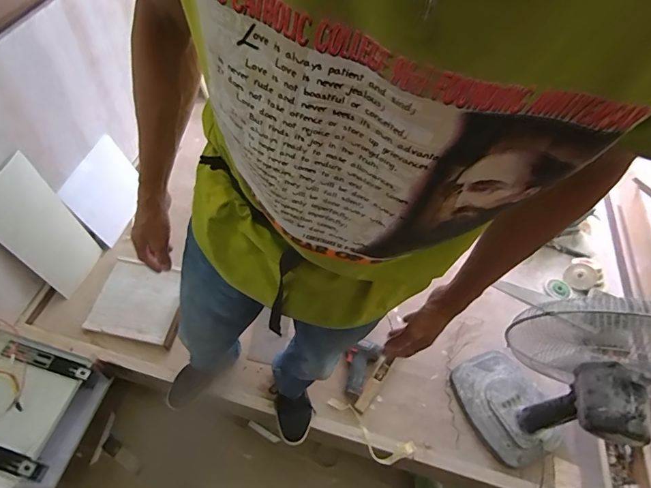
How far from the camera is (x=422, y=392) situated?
1.309 metres

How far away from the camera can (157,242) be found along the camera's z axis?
564mm

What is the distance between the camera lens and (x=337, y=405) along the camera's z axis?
1.244 meters

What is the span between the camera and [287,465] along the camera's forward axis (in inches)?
58.13

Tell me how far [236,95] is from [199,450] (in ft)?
4.942

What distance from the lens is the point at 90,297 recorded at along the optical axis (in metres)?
1.361

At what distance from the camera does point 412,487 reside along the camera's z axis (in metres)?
1.469

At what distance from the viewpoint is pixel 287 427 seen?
1.118m

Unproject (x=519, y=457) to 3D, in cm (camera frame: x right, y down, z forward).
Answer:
(55.8, 62.1, 121.9)

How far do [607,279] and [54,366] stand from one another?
6.143ft

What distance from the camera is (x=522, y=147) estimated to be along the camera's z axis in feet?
0.757

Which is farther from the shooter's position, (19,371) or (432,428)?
(432,428)

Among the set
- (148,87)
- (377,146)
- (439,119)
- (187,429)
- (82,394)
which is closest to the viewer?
(439,119)

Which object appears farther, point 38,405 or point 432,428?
point 432,428

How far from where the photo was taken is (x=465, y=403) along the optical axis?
4.218 feet

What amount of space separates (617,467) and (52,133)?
1.972 metres

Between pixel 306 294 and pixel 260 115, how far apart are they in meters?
0.267

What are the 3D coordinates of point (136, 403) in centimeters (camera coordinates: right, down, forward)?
(-70.4, 59.2, 141.1)

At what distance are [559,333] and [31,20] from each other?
1609 mm

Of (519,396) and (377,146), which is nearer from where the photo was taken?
(377,146)

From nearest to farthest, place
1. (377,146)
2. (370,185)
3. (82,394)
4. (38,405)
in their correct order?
(377,146)
(370,185)
(38,405)
(82,394)

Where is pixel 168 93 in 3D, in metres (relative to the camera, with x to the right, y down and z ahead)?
(-0.176, -0.169, 0.429)

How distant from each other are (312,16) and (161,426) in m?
1.572
